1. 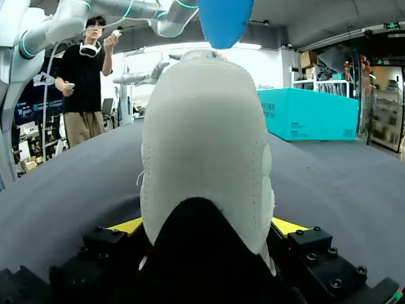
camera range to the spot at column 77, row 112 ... 1039 mm
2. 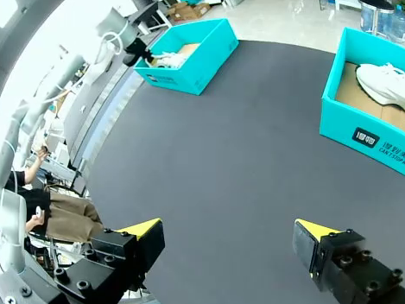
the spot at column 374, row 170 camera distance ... 271 mm
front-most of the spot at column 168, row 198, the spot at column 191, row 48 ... the spot at column 168, row 198
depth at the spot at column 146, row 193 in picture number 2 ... 589 mm
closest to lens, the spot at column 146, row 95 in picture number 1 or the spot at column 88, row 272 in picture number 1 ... the spot at column 88, row 272 in picture number 1
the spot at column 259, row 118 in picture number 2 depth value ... 477 mm
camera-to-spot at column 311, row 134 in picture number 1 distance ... 403 mm
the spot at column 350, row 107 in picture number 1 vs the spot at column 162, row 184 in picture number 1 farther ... the spot at column 350, row 107 in picture number 1
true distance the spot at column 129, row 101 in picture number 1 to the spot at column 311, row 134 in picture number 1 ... 2194 mm
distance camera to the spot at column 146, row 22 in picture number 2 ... 3154 mm
